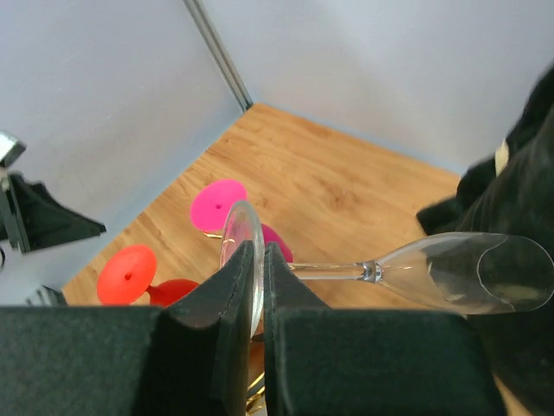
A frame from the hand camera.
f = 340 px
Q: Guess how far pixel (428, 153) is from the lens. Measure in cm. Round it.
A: 63 centimeters
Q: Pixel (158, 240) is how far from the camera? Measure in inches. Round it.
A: 31 inches
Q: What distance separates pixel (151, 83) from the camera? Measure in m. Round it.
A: 0.81 meters
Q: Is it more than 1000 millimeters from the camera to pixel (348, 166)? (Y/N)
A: N
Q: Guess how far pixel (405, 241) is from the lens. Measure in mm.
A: 571 millimeters
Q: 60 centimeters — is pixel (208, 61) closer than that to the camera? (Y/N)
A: N
